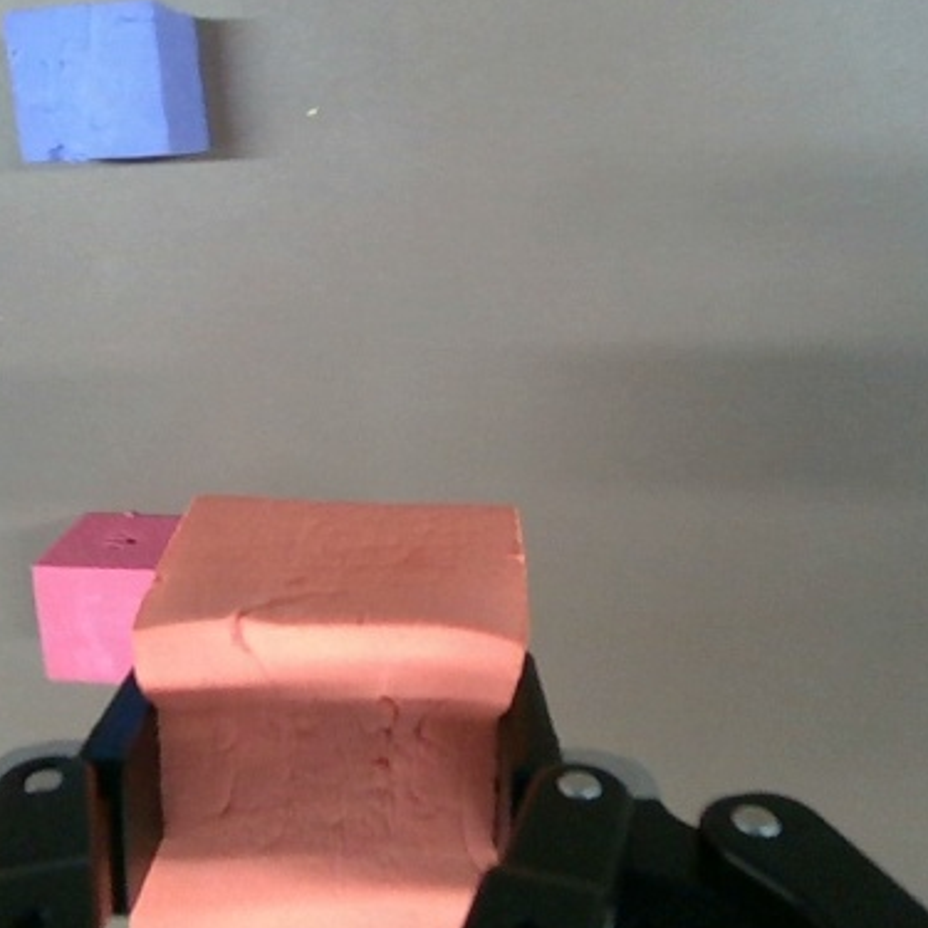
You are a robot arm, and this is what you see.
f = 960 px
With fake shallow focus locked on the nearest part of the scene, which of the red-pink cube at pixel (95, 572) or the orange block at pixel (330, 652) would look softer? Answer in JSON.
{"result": "the red-pink cube"}
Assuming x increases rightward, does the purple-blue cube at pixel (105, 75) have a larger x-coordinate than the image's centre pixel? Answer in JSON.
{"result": "no"}
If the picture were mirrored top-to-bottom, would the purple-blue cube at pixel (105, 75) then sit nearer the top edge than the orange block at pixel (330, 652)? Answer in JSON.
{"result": "no"}
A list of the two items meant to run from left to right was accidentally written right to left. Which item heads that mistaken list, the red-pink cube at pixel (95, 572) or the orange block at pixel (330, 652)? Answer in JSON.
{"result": "the orange block"}
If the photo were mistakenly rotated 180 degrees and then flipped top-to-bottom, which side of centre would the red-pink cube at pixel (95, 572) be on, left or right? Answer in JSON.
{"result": "right"}
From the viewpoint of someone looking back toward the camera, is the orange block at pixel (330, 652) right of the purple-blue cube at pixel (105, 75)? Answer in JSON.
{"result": "no"}
